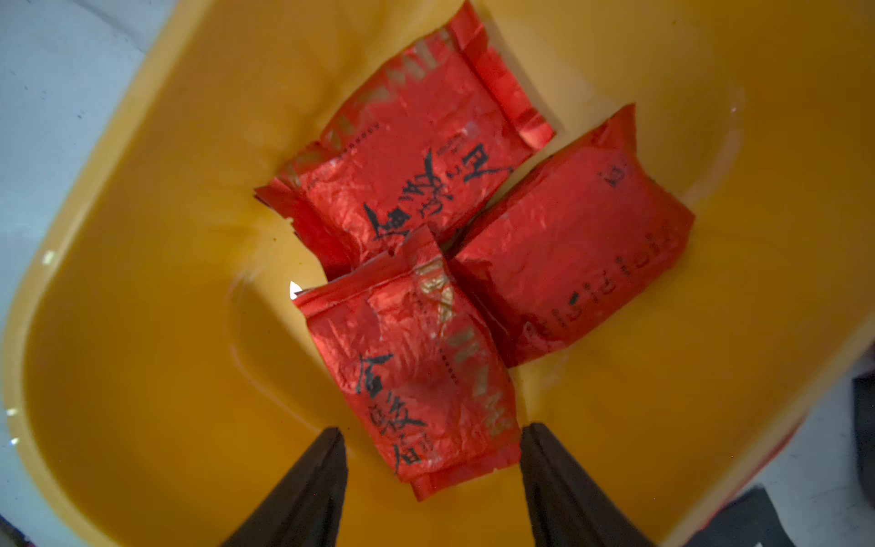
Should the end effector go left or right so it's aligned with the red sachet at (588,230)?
Right, as far as I can tell.
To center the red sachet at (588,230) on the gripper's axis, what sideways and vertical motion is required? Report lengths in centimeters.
Shift 5.6cm right and 4.9cm up.
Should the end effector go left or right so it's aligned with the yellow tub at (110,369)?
Left, as far as I can tell.
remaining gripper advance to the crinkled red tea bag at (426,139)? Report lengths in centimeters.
5.2cm from the fingertips.
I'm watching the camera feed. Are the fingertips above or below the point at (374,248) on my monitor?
The fingertips appear below the point at (374,248) in the picture.
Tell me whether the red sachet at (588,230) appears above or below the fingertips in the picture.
The red sachet at (588,230) appears above the fingertips in the picture.
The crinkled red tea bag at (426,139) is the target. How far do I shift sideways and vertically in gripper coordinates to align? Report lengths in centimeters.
Go 0.3cm left and 7.7cm up.
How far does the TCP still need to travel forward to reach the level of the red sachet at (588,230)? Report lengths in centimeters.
Roughly 4.3cm.
